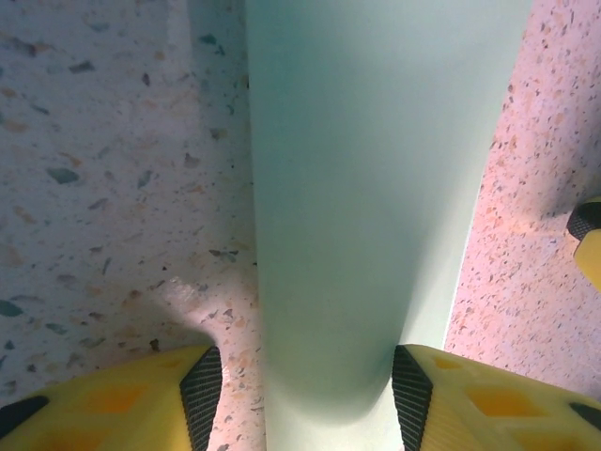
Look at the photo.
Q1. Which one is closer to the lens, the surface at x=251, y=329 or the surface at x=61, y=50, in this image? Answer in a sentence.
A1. Out of the surface at x=251, y=329 and the surface at x=61, y=50, closest to the camera is the surface at x=61, y=50.

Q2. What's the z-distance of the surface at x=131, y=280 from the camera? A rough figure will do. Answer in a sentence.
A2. The camera depth at the surface at x=131, y=280 is 3 inches.

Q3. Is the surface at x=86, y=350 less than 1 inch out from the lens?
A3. no

